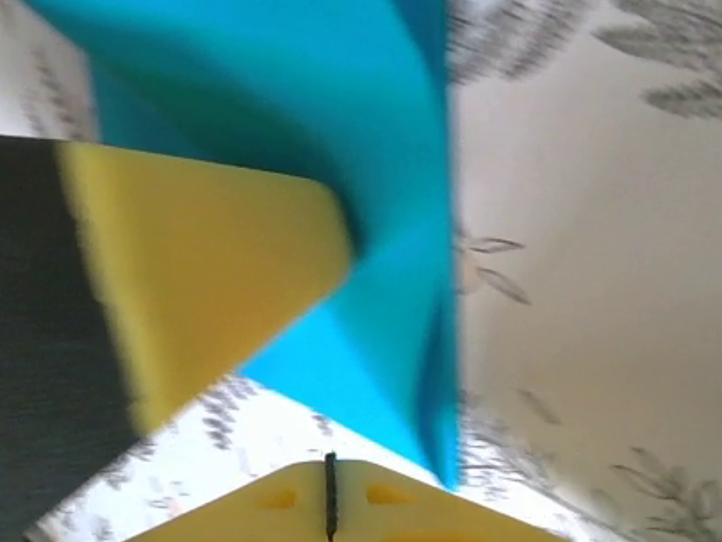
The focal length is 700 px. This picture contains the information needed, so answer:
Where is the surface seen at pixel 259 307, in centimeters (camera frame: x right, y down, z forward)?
(-1.3, 0.5, 8.9)

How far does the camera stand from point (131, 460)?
0.216 meters

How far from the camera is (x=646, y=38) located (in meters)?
0.068

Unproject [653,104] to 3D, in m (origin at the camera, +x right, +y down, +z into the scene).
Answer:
(0.029, -0.017, 0.070)

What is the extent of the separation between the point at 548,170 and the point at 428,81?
0.74 inches

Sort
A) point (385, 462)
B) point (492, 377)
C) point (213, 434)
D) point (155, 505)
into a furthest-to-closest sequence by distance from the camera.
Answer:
1. point (155, 505)
2. point (213, 434)
3. point (385, 462)
4. point (492, 377)

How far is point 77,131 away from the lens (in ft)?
0.530

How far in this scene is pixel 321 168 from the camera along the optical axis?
10.5 cm

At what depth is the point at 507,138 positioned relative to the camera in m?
0.082

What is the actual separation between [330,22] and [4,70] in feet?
0.421

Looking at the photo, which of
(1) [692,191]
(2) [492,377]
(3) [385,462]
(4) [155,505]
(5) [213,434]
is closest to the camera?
(1) [692,191]

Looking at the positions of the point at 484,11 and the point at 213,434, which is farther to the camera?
the point at 213,434

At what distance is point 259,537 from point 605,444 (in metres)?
0.045

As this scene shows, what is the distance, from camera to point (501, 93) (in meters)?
0.081

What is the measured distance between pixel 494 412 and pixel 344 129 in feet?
0.149

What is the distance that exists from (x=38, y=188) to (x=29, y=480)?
0.033 metres

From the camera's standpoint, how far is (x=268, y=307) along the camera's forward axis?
0.297ft

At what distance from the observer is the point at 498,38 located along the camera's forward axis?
0.078m

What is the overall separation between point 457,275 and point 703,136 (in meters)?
0.037

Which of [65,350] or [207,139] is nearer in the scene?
[65,350]

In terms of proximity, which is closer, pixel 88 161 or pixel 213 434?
pixel 88 161

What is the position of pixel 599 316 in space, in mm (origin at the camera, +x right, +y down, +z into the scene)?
(28, 5, 83)

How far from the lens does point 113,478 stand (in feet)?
0.775
